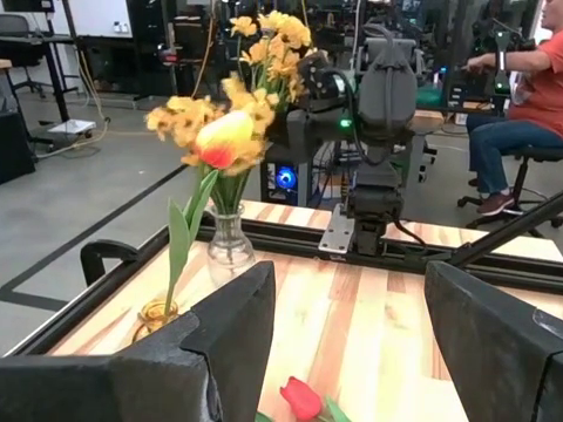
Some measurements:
Input: Q: distance between the surface at (x=48, y=244) and the surface at (x=99, y=140), in m? Answer in JSON.
Output: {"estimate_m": 2.18}
Input: How far from the camera would you say the surface at (x=107, y=70) is, in m? Answer in JSON.
Output: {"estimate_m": 5.33}
Input: Next: the surface at (x=94, y=29) or the surface at (x=99, y=140), which is closer to the camera? Answer in JSON.
Output: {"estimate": "surface at (x=99, y=140)"}
Input: From where the camera stands, is the surface at (x=11, y=133) or the surface at (x=146, y=75) closer? Answer in JSON.
Output: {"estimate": "surface at (x=11, y=133)"}
Input: How far away does the surface at (x=119, y=176) sit from the point where this was shot, in m? Answer in JSON.
Output: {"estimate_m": 3.36}
